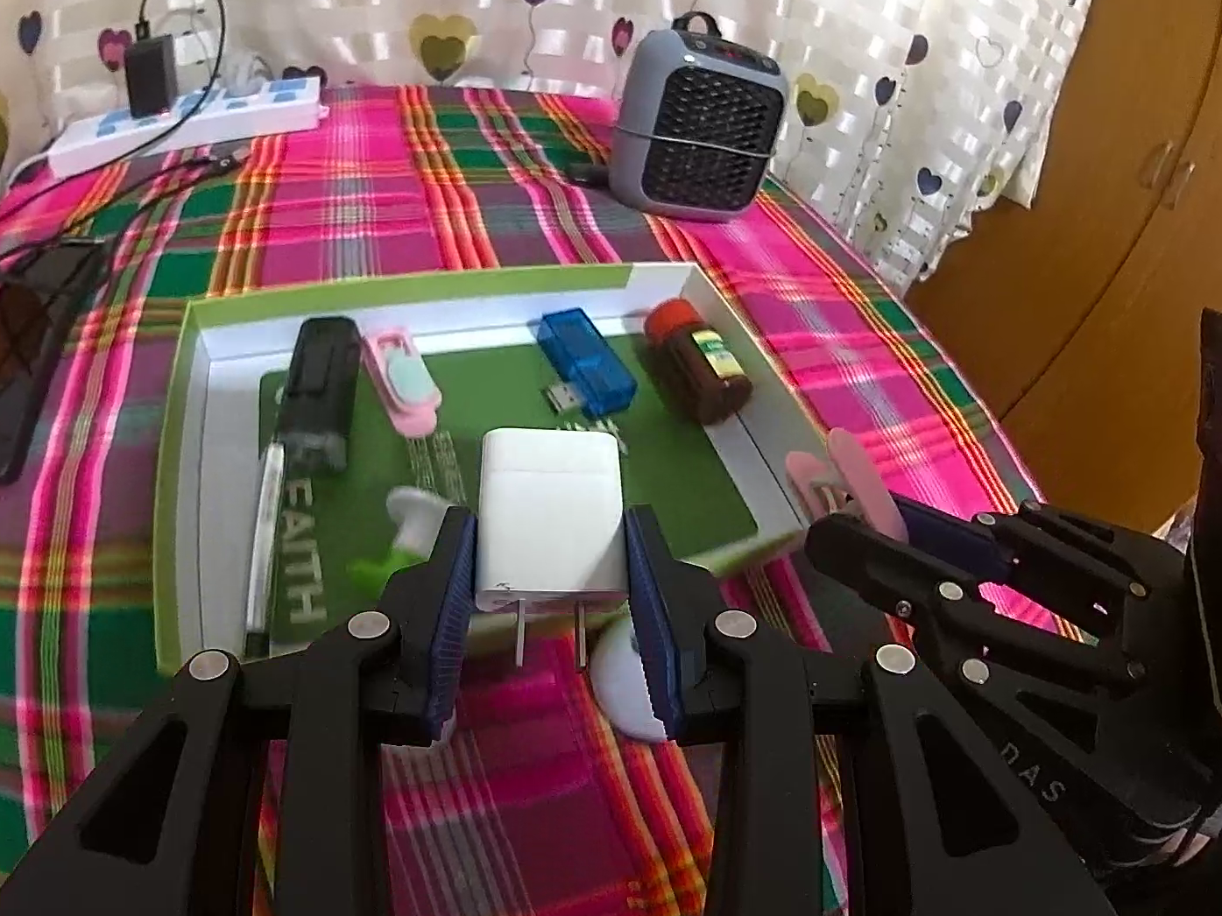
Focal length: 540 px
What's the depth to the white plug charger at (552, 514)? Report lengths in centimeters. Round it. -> 11
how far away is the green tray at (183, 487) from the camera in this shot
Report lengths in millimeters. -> 151
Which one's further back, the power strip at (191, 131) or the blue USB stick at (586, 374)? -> power strip
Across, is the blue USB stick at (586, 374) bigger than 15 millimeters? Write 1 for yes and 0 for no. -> 1
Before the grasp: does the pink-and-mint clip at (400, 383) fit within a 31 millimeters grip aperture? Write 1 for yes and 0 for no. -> 1
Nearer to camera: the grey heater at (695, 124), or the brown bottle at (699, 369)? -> brown bottle
